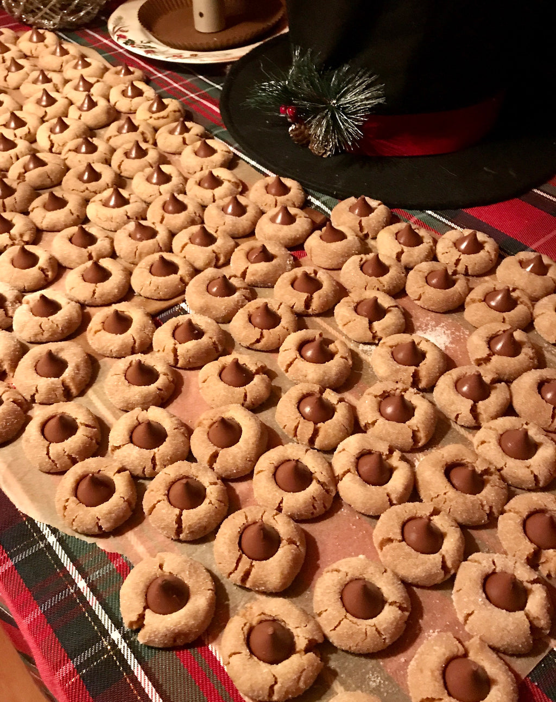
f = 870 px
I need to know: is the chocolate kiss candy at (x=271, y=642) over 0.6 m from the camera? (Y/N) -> N
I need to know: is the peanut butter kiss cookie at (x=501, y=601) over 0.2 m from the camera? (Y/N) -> Y
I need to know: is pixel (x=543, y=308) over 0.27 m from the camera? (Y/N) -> Y
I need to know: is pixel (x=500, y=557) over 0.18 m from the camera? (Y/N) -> Y
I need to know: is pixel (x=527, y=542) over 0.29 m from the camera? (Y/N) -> Y
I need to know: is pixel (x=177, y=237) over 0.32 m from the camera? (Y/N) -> Y
